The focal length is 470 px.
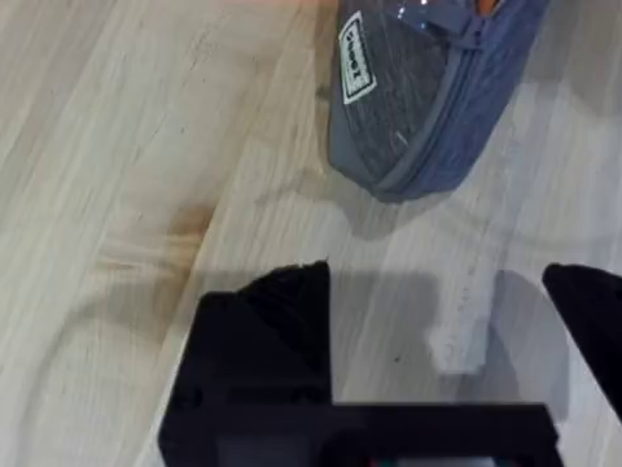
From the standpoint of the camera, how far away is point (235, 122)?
0.255m

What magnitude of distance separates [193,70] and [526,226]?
201 millimetres

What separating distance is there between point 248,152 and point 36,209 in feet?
0.354

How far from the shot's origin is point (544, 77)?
0.274 meters

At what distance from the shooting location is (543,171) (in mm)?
263

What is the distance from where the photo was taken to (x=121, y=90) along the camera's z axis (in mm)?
254

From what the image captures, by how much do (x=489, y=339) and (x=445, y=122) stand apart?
0.122 meters

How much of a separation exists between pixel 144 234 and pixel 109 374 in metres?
0.069

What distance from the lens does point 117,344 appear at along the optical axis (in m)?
0.232

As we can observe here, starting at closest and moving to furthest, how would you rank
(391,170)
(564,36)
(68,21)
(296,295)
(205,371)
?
(205,371)
(296,295)
(391,170)
(68,21)
(564,36)

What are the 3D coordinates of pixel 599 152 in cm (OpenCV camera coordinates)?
(16.8, -4.7, 26.8)

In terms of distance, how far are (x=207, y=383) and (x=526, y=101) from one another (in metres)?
0.240

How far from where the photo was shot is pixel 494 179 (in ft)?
0.853

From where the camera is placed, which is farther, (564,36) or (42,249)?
(564,36)

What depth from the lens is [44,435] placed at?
0.223 meters

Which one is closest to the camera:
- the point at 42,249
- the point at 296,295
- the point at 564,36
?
the point at 296,295

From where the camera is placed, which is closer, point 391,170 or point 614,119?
point 391,170

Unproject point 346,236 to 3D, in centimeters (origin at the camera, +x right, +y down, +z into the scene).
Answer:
(1.9, 0.2, 24.8)

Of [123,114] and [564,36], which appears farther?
[564,36]

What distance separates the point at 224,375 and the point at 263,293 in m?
0.040

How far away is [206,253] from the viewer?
242 mm

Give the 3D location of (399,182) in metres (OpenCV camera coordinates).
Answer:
(0.041, -0.023, 0.214)

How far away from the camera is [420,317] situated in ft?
0.799
